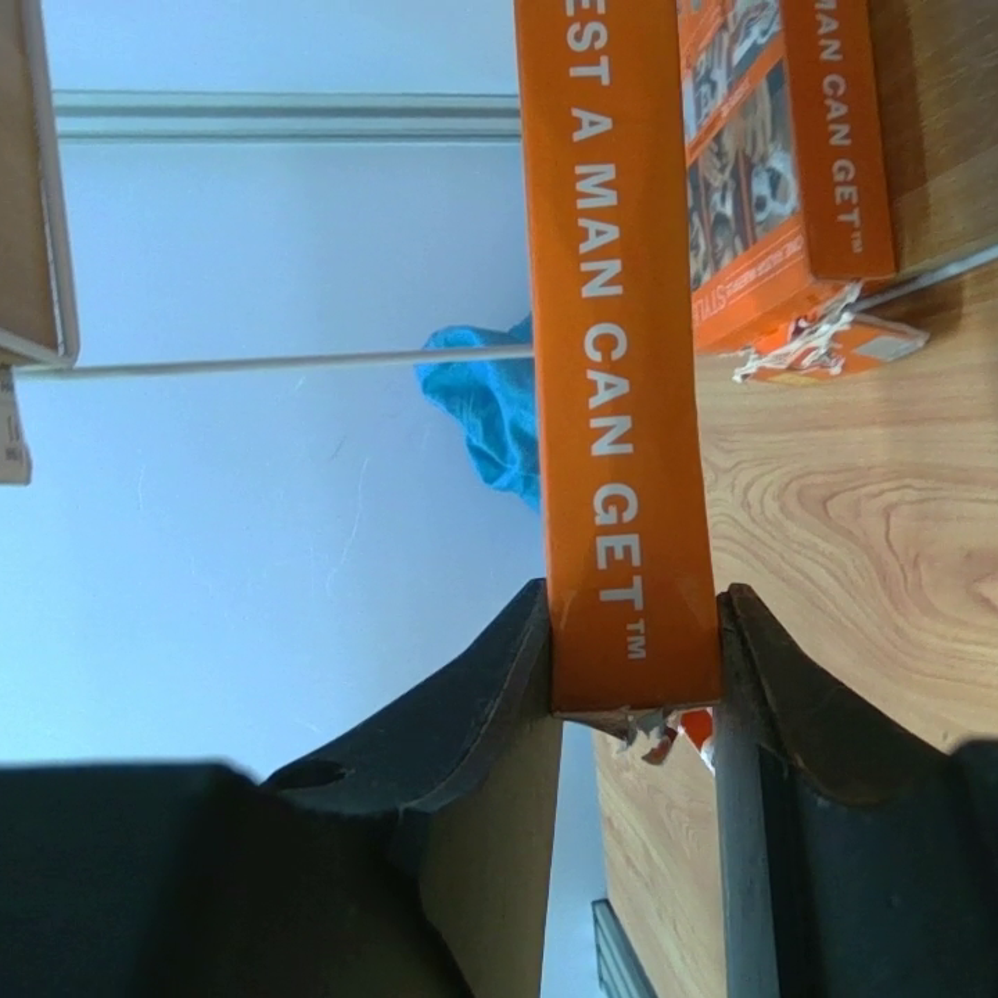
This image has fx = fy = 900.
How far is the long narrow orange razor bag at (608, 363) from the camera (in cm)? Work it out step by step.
Physical span ≈ 2.2 cm
Opposite edges: (537, 367), (692, 359)
Apparent span = √((692 − 537)² + (367 − 359)²) = 155 px
Depth = focal length × physical span ÷ apparent span = 900 × 2.2 ÷ 155 = 12.8 cm
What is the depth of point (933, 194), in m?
0.218
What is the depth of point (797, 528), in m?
0.337
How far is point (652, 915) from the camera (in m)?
0.636
